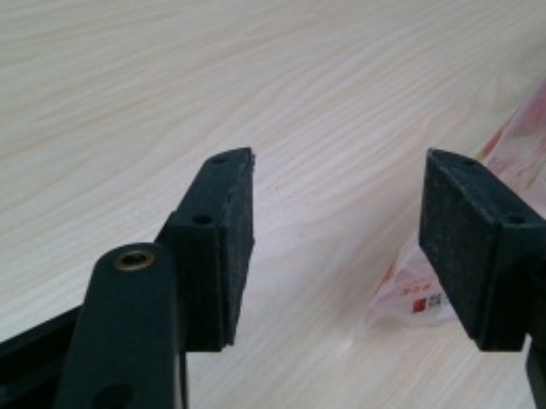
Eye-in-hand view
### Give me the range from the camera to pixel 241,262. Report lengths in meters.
0.099 m

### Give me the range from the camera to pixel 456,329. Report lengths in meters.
0.251 m

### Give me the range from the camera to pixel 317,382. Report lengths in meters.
0.227 m

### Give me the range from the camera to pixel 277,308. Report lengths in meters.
0.247 m

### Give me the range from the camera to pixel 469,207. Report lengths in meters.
0.084 m

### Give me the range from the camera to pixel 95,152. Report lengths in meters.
0.295 m

